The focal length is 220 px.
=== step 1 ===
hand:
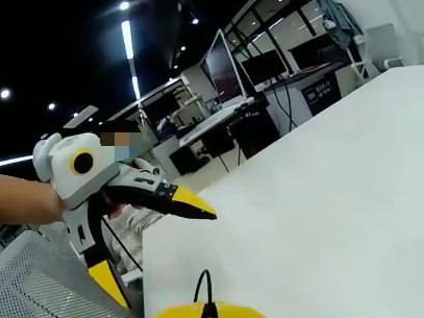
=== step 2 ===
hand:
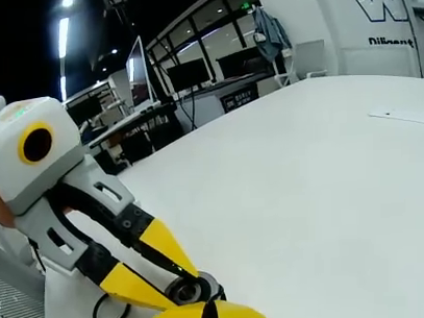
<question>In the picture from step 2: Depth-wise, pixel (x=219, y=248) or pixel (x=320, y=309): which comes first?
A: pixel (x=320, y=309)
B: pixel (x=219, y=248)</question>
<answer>A</answer>
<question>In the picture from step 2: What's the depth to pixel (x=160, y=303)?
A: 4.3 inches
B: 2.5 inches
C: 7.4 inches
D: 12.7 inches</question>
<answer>A</answer>
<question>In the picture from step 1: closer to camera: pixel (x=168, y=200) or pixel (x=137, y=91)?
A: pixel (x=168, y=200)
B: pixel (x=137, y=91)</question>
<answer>A</answer>
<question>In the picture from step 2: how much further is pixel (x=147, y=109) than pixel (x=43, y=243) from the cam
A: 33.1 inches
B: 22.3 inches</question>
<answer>B</answer>
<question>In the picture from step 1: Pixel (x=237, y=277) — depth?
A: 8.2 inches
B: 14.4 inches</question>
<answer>A</answer>
